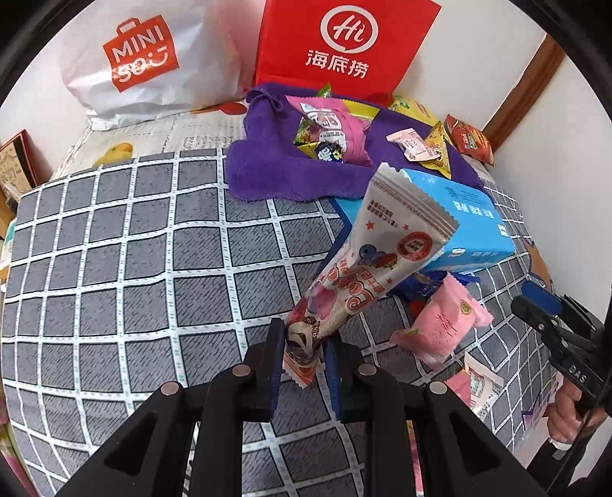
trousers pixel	no trousers visible
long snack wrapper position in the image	(379, 245)
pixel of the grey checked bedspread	(126, 268)
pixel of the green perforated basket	green perforated basket not found
